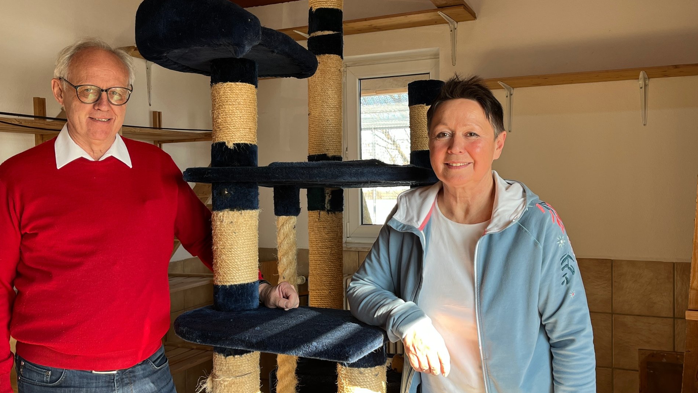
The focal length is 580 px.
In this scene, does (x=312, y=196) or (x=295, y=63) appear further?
(x=312, y=196)

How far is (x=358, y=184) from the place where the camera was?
5.16ft

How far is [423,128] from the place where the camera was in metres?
1.82

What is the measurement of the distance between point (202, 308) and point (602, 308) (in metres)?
2.16

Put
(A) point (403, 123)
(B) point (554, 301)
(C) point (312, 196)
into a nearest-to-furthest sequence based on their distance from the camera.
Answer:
(B) point (554, 301), (C) point (312, 196), (A) point (403, 123)

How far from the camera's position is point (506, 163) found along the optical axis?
3.05 meters

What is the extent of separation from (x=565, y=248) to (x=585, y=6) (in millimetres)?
2090

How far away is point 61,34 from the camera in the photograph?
2.70m

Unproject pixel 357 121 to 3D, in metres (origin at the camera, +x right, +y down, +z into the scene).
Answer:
(0.05, -0.45, 3.50)

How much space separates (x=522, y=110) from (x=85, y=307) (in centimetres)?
239

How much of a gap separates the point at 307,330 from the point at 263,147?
2509mm

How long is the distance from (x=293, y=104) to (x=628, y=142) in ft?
6.17

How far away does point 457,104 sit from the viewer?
1286mm

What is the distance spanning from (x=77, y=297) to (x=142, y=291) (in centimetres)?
14

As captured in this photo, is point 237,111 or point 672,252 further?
point 672,252

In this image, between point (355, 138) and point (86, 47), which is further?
point (355, 138)

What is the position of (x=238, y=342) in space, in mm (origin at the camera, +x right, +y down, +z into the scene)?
(-237, 311, 1230)

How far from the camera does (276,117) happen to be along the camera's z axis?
362 cm

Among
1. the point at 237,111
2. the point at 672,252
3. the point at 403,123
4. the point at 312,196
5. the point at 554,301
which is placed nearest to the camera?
the point at 554,301

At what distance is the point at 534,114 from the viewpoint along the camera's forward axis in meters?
2.99

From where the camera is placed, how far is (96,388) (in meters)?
1.28

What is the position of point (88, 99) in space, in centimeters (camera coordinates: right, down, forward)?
(-59, -22, 130)

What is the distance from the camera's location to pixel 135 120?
305 cm
